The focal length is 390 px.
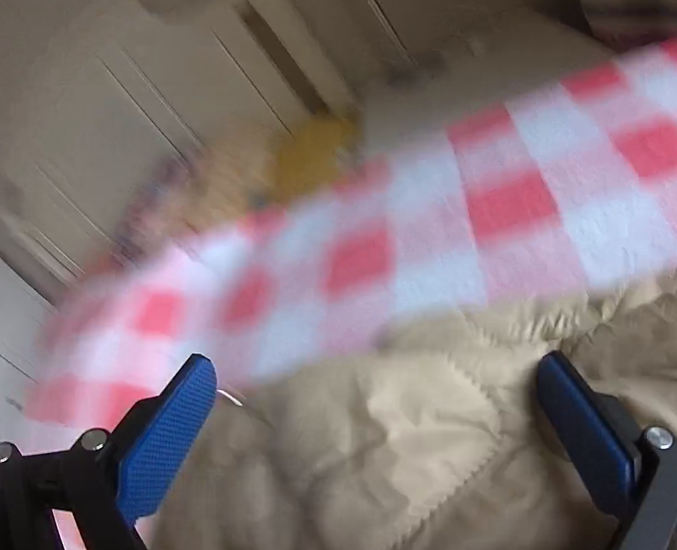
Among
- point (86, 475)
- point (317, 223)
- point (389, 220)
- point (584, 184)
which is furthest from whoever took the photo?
point (317, 223)

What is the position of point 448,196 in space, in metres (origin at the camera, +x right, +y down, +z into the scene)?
(0.080, -0.058, 0.273)

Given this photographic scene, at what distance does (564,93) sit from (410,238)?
0.622 feet

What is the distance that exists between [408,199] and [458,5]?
797mm

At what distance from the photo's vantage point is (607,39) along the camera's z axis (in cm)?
52.1

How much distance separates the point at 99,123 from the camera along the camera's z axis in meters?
0.984

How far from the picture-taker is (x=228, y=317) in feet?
1.123

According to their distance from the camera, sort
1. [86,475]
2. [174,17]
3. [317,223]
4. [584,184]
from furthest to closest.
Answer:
[174,17] > [317,223] > [584,184] > [86,475]

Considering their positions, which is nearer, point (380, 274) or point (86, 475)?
point (86, 475)

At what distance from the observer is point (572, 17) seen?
0.687 meters

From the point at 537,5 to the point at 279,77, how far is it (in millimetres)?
712

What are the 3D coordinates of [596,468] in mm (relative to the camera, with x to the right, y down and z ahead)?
(58, 47, 67)

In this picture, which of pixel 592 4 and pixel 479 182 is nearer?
pixel 479 182

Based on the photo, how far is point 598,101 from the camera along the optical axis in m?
0.235

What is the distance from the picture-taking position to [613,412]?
0.237ft

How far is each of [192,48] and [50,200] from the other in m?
0.904

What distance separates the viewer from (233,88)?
92.4 centimetres

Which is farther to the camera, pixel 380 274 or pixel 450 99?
pixel 450 99

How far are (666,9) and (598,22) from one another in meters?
0.161

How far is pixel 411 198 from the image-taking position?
0.295 m

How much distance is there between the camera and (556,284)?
18.1 cm

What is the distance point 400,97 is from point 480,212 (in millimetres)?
652

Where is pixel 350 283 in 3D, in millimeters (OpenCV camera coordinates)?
(8, 6, 277)
